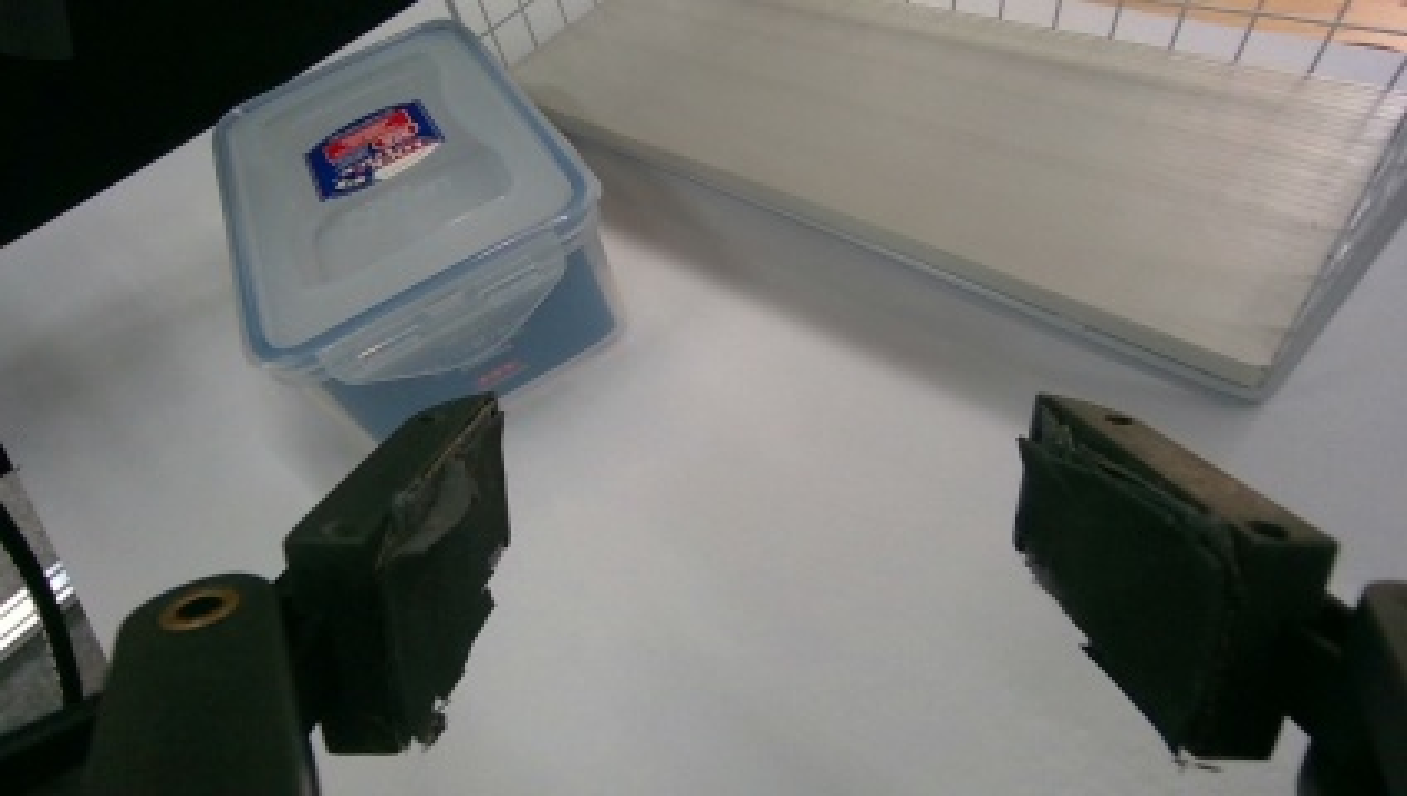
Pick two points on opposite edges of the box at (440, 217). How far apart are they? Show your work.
True size ≈ 12.4 cm
Edges: (241, 303), (580, 158)
Size in the image = sqrt((580 - 241)^2 + (303 - 158)^2) = 369 px
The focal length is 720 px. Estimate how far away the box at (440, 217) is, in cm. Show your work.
Depth = focal length * true size / size in the image = 720 * 12.4 / 369 = 24.2 cm
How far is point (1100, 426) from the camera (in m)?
0.086
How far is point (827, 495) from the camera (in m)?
0.233
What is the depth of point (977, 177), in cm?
28.4
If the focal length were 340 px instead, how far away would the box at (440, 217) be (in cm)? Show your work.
Depth = focal length * true size / size in the image = 340 * 12.4 / 369 = 11.4 cm
